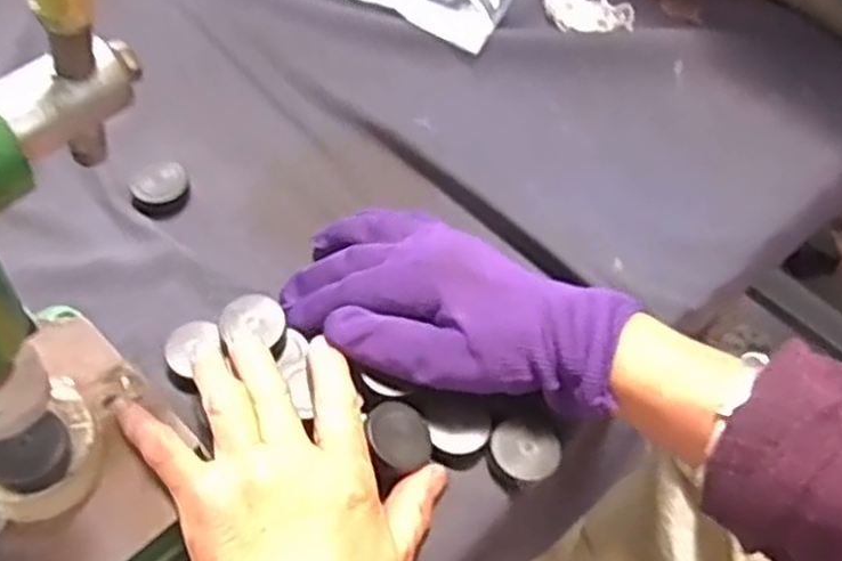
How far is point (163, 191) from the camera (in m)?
0.483
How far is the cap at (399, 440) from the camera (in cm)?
39.9
